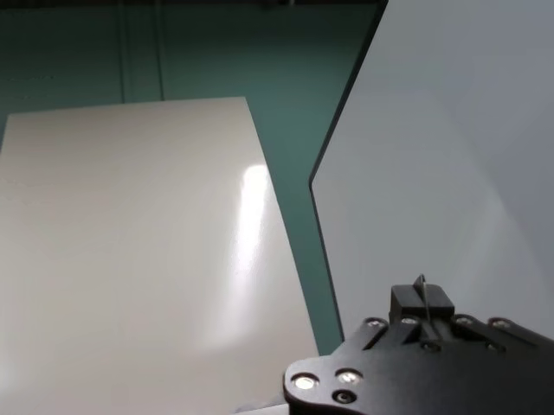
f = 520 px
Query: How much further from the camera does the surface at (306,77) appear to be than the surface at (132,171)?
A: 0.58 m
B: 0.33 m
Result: A: 0.58 m
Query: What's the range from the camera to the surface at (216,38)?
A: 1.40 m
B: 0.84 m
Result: A: 1.40 m
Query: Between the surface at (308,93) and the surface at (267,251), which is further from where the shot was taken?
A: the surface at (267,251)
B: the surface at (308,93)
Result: B: the surface at (308,93)
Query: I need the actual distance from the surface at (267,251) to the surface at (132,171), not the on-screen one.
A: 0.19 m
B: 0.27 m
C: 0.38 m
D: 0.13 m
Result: B: 0.27 m
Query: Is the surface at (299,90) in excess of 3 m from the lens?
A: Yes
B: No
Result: B: No
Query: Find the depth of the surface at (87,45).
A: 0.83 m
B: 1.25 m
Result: B: 1.25 m
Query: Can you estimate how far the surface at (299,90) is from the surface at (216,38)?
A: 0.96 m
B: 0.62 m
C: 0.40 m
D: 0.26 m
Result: D: 0.26 m
